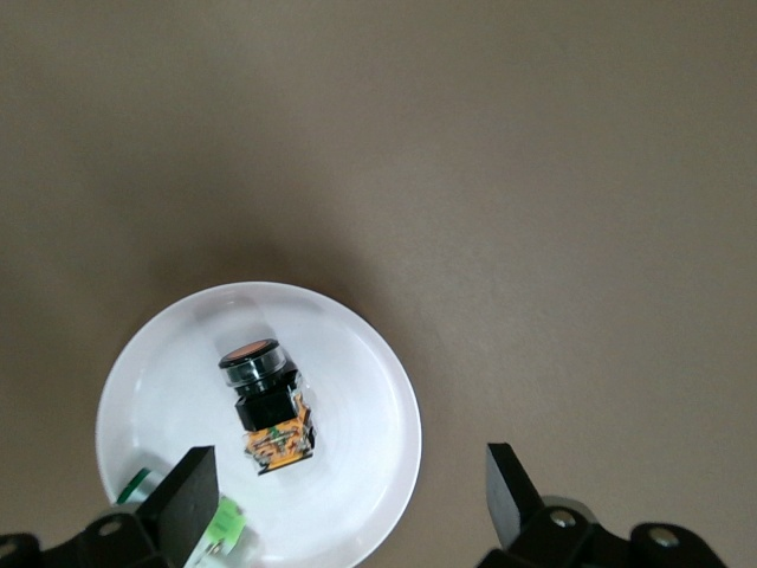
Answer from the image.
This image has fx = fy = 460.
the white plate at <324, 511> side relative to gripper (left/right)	left
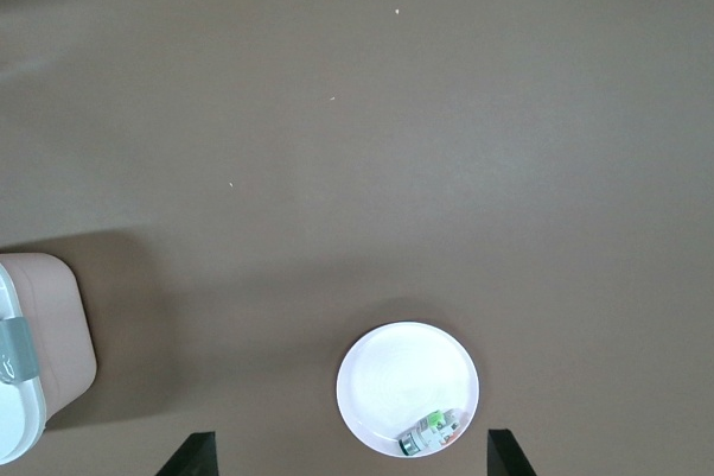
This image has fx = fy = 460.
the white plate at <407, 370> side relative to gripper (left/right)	right
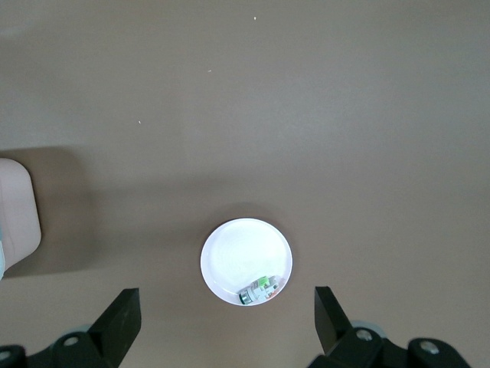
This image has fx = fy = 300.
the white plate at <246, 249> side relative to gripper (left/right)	right
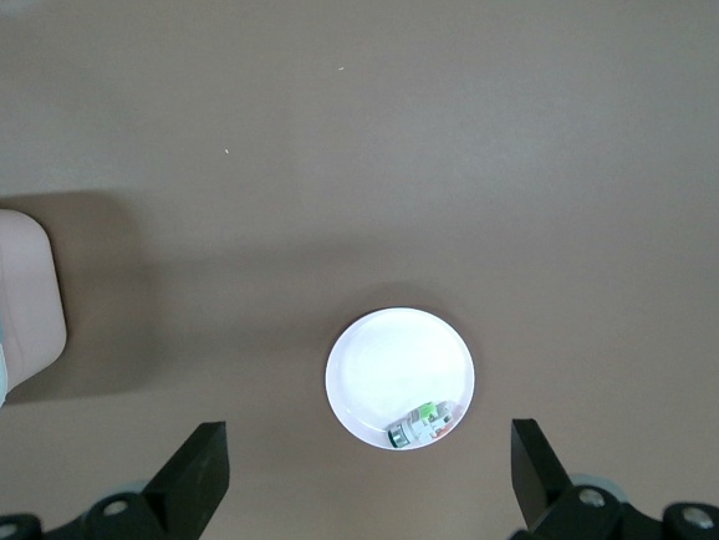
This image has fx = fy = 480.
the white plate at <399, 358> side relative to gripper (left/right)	right
